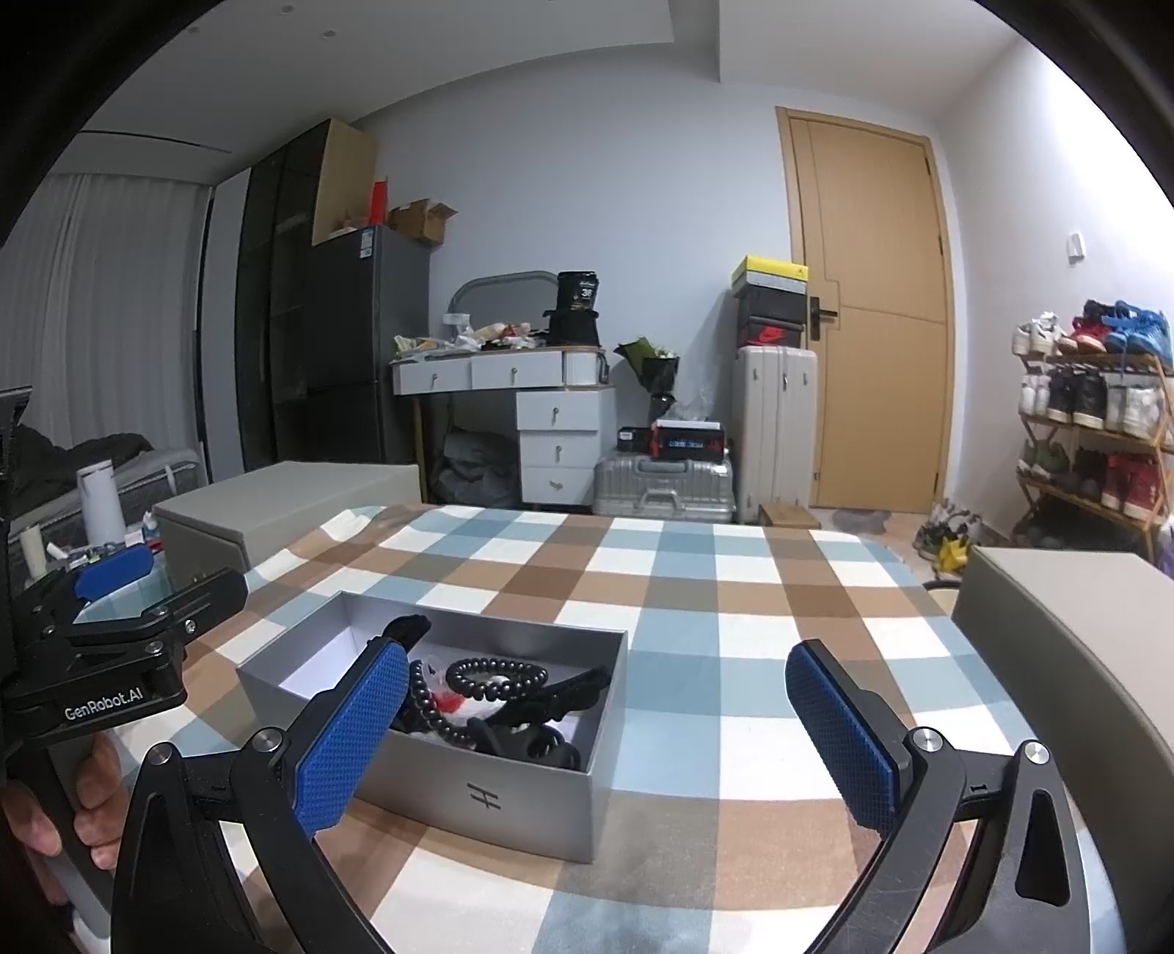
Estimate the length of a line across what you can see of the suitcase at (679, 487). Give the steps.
Real span: about 45.4 cm
Opposite edges: (595, 485), (733, 489)
Span in the image = sqrt((733 - 595)^2 + (489 - 485)^2) = 138 px
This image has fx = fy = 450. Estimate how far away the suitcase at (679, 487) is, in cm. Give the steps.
Depth = focal length * real span / span in the image = 450 * 45.4 / 138 = 148.0 cm
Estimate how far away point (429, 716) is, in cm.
18.4
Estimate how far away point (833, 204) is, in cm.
159.7
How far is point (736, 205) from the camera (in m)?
1.70
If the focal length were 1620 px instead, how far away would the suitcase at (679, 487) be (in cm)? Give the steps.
Depth = focal length * real span / span in the image = 1620 * 45.4 / 138 = 533.0 cm
